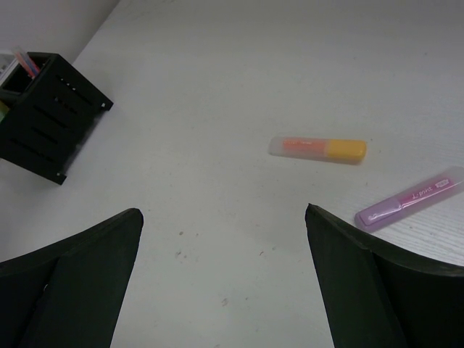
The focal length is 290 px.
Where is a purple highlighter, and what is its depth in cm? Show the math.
Location: (442, 186)
Opposite edges: (406, 189), (417, 212)
Apparent span = √((417 − 406)² + (212 − 189)²) = 25 px
Real span ≈ 2.5 cm
Distance from the camera = focal length × real span / apparent span = 290 × 2.5 / 25 = 29.0 cm
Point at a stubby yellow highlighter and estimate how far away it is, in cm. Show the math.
Location: (337, 150)
Opposite edges: (269, 147), (365, 151)
Apparent span = √((365 − 269)² + (151 − 147)²) = 96 px
Real span ≈ 12.2 cm
Distance from the camera = focal length × real span / apparent span = 290 × 12.2 / 96 = 36.9 cm
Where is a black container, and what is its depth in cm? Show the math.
Location: (56, 108)
Opposite edges: (13, 162), (74, 68)
Apparent span = √((74 − 13)² + (162 − 68)²) = 112 px
Real span ≈ 18.5 cm
Distance from the camera = focal length × real span / apparent span = 290 × 18.5 / 112 = 47.9 cm
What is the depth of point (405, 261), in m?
0.075
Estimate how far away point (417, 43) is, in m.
0.377
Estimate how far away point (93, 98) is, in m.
0.533
